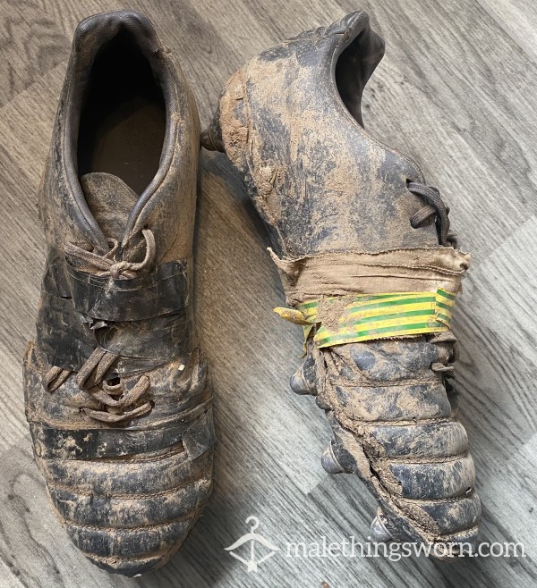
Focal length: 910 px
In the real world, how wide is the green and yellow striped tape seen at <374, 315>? 2.2 cm.
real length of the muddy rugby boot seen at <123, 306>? 30.0 cm.
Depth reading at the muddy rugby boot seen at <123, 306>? 47.0 cm.
